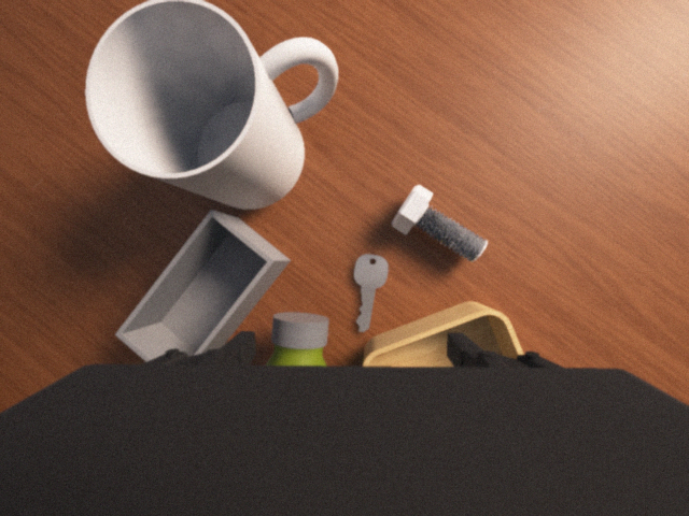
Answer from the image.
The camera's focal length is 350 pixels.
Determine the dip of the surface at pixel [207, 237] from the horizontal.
90°

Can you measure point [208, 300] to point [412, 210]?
14.0cm

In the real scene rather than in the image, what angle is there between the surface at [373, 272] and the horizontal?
0°

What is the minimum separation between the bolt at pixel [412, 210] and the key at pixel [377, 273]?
2.0cm

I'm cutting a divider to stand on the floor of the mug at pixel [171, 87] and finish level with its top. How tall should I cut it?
8.6cm

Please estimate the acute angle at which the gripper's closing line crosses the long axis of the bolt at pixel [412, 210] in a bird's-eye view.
33°

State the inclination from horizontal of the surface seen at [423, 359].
0°

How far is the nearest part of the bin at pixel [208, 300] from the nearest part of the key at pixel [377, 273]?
4.1cm

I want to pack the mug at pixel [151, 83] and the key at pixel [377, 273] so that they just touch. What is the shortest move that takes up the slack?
6.2cm

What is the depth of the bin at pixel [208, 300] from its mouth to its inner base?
3.6cm

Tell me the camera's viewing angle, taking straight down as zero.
4°

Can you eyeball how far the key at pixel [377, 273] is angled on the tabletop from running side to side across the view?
81°

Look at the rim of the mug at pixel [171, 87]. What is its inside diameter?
6.8cm

